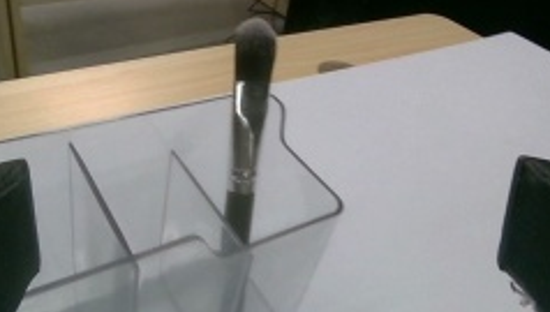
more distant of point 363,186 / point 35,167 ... point 363,186
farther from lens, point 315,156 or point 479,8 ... point 479,8
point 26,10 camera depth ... 1.570 m
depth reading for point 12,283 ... 0.079 m
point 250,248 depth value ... 0.163 m
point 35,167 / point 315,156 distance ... 0.220 m
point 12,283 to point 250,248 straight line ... 0.092 m
